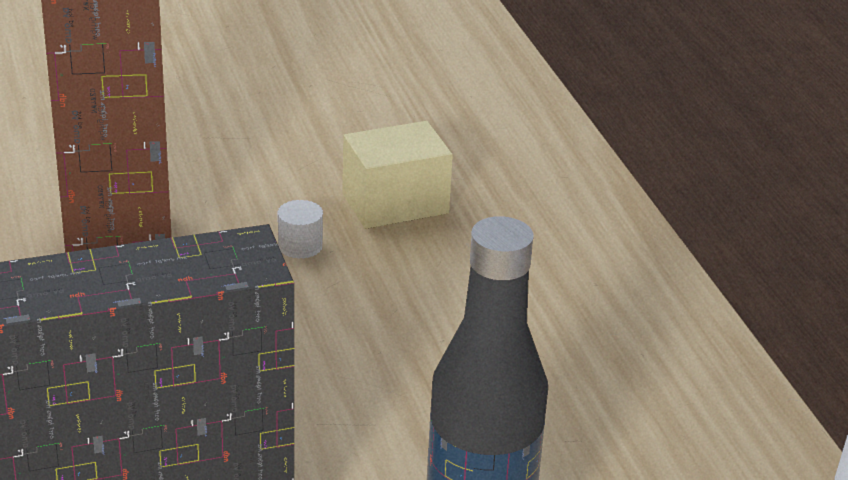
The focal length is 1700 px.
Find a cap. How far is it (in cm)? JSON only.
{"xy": [300, 229], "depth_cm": 118.7}
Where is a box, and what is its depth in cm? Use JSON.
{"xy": [396, 174], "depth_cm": 121.7}
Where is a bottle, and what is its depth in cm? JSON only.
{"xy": [491, 369], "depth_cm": 84.7}
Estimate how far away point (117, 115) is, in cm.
110.5
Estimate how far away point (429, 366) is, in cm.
110.7
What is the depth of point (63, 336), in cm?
83.2
